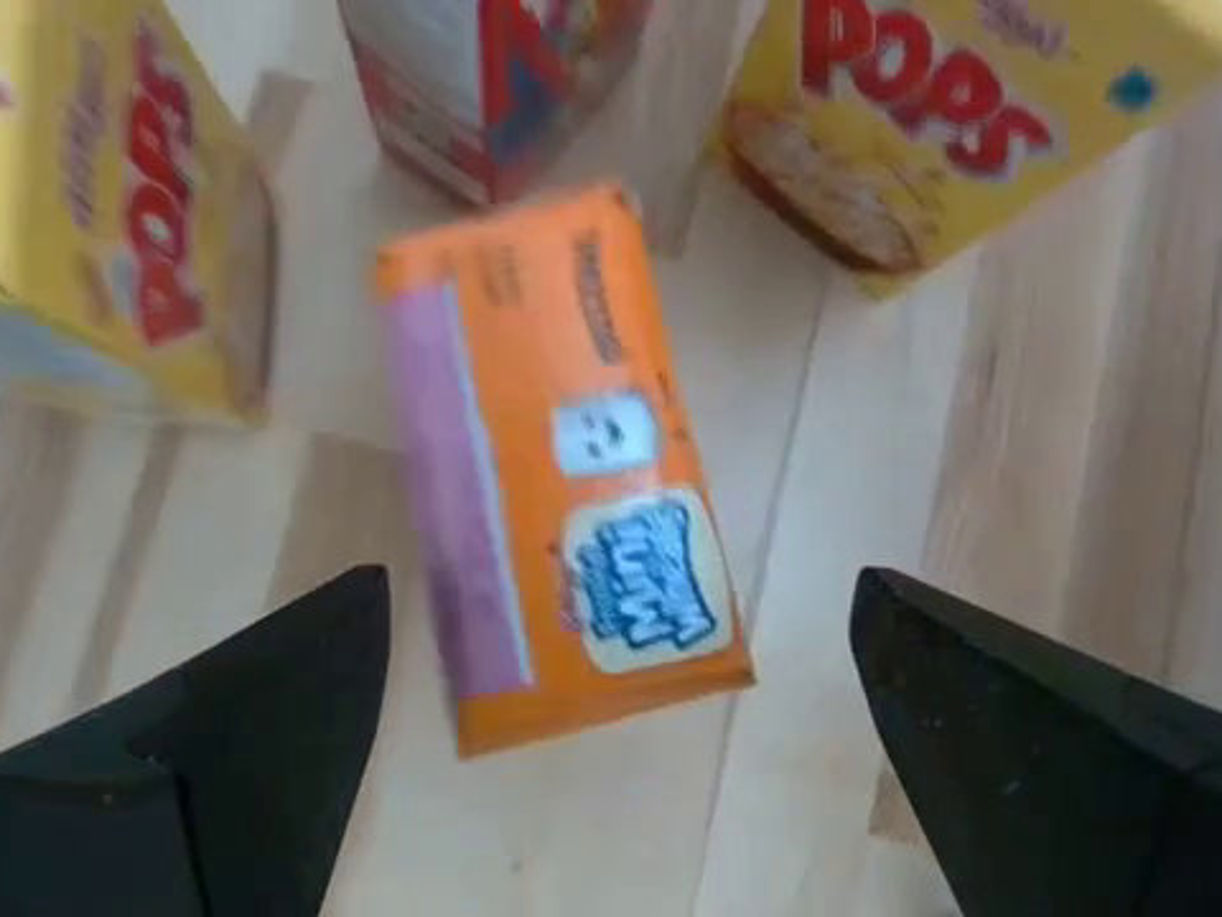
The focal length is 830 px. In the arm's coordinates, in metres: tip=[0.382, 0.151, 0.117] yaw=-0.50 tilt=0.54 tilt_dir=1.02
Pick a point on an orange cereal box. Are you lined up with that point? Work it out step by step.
Orange cereal box: pixel (581, 587)
Going straight down, the gripper lands at: (628, 604)
Offset right in the image ~ -0.007 m
Offset up in the image ~ 0.002 m
Image right, in the arm's axes = (cos(yaw), sin(yaw)) = (cos(-0.50), sin(-0.50)) = (0.878, -0.479)
Image up, in the arm's axes = (-sin(yaw), cos(yaw)) = (0.479, 0.878)
Move = offset right * image right + offset up * image up = -0.007 * (0.878, -0.479) + 0.002 * (0.479, 0.878) = (-0.005, 0.005) m
New position = tip + move = (0.382, 0.151) + (-0.005, 0.005) = (0.377, 0.156) m
Distance to move = sqrt((-0.005)**2 + 0.005**2) = 0.007 m
Lined up (within 0.02 m)? 0.007 < 0.02, so yes
